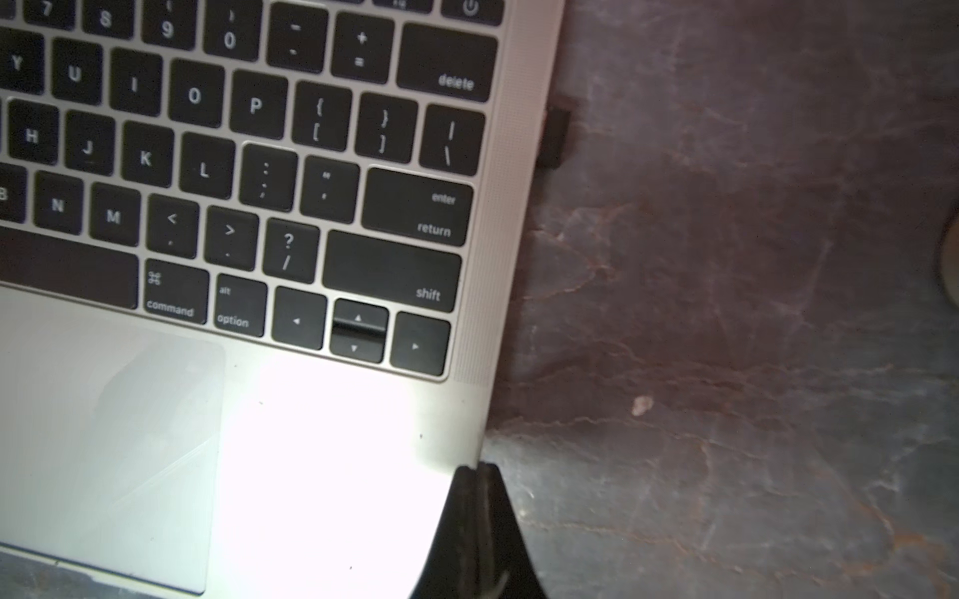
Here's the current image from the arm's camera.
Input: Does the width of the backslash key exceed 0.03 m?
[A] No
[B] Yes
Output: [A] No
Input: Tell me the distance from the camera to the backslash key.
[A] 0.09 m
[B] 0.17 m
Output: [A] 0.09 m
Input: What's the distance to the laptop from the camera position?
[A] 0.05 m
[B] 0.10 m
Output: [B] 0.10 m
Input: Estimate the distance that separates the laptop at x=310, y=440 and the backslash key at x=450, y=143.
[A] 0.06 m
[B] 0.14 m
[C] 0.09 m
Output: [C] 0.09 m
